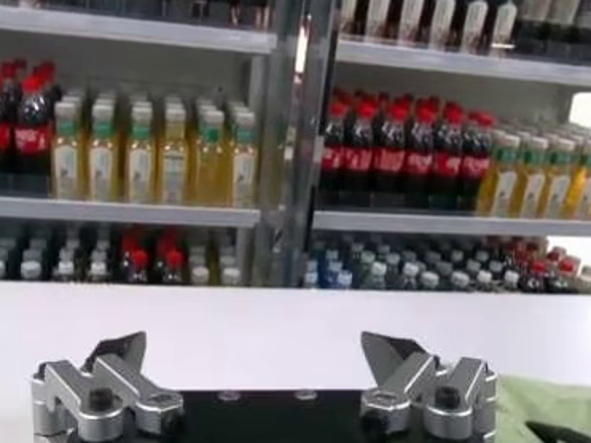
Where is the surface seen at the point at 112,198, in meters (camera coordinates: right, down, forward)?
(-0.377, -0.048, 1.041)

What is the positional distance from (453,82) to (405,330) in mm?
1145

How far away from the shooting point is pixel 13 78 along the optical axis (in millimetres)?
992

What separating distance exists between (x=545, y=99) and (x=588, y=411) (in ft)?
4.579

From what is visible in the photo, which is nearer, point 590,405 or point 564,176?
point 590,405

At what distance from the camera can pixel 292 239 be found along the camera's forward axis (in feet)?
3.467

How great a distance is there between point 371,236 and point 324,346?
0.956 m

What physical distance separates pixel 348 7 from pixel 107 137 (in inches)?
21.96

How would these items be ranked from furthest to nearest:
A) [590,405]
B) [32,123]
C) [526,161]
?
1. [526,161]
2. [32,123]
3. [590,405]

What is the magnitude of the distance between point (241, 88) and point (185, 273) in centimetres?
53.1

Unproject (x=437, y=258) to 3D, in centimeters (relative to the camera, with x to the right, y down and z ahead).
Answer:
(36.0, 9.6, 142.5)

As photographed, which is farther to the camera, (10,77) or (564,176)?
(564,176)

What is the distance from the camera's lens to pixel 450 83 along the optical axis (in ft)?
5.035

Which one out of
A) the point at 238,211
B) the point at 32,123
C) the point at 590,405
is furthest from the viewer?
the point at 238,211

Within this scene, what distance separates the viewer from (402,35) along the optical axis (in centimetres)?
114.8

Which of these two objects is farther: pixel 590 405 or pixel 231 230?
pixel 231 230

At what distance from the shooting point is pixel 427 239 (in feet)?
5.028

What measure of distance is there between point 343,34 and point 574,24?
54.7cm

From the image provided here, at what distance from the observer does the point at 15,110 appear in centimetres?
96.1

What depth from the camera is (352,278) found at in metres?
1.306

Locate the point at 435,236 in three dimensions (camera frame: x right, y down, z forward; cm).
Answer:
(38.9, 4.2, 155.3)

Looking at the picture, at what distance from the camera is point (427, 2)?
3.799 ft

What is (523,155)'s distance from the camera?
1294 mm
